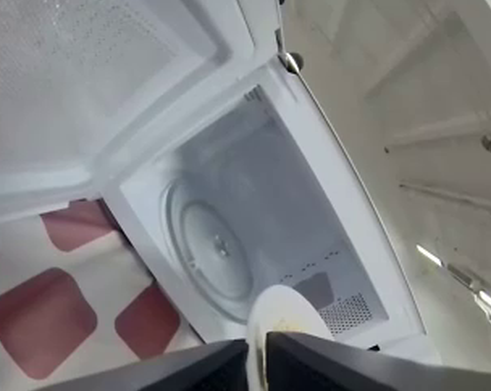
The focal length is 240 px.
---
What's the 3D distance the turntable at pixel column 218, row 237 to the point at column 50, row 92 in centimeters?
31.4
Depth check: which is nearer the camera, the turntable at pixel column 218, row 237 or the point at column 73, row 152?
point at column 73, row 152
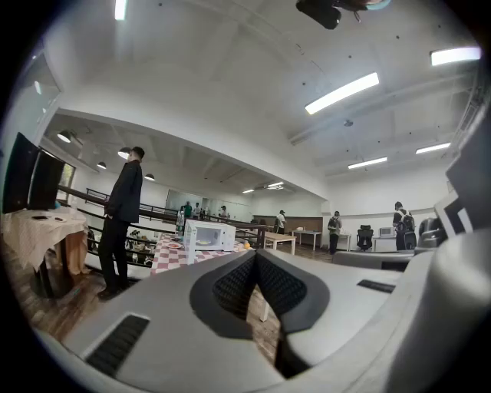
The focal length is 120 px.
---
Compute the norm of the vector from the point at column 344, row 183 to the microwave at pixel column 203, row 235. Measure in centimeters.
543.3
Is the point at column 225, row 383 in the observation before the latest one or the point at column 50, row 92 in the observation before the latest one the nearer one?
point at column 225, row 383 in the observation before the latest one
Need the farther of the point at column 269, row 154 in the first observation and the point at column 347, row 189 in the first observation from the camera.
point at column 269, row 154 in the first observation
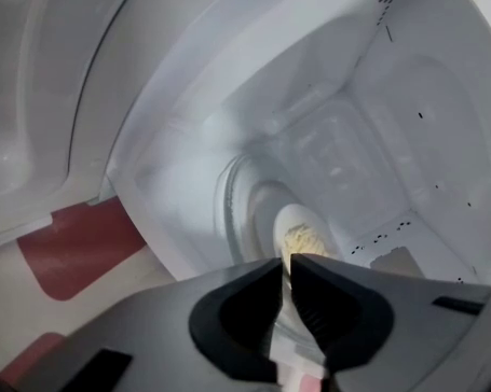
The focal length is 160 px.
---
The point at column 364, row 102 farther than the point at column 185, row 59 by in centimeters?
13.0
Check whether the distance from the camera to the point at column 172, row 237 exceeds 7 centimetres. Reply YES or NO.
YES
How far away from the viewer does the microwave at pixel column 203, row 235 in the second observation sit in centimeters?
105.6
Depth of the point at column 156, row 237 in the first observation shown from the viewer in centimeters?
25.5
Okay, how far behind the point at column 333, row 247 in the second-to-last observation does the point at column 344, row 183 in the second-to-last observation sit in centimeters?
56.7
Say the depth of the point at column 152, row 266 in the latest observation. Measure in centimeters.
11.1
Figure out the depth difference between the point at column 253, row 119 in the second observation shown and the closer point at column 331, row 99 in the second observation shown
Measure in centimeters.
126.1
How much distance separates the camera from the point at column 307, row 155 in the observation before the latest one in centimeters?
358.7
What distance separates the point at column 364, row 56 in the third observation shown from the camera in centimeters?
9.3
